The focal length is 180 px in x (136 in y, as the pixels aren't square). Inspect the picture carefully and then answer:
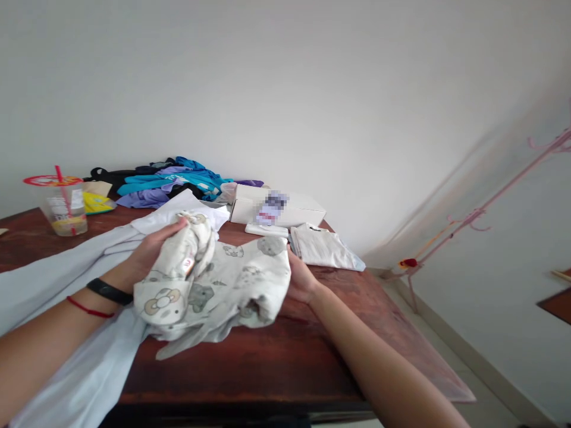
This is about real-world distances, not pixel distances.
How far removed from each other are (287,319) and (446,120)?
149.0cm

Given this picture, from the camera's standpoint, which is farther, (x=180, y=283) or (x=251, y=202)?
(x=251, y=202)

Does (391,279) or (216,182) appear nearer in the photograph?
(216,182)

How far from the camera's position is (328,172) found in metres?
1.178

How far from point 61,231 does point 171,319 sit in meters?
0.455

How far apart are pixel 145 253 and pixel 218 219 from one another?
274mm

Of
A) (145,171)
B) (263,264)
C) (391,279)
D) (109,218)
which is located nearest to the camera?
(263,264)

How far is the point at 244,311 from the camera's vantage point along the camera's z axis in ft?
0.835

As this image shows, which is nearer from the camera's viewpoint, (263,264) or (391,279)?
(263,264)

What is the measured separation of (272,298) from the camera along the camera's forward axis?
23.8 centimetres

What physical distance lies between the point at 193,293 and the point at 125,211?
1.609 feet

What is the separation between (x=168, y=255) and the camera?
24.0 centimetres

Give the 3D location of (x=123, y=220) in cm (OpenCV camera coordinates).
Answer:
(-49.3, 2.8, 50.3)

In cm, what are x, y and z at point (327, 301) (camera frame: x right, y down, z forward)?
(7.1, 20.3, 33.7)

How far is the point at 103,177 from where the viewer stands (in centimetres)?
61.1

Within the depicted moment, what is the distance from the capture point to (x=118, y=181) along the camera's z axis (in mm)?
606

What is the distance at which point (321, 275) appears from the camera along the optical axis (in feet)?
1.683

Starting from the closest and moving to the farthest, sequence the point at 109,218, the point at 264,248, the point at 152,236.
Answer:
the point at 152,236
the point at 264,248
the point at 109,218

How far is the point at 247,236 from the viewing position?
0.599 m

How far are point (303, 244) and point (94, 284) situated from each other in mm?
468

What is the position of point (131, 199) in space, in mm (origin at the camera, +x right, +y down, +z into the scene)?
(-549, -69, 589)

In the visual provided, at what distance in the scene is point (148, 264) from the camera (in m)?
0.260

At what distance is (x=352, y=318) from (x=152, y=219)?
0.544 metres
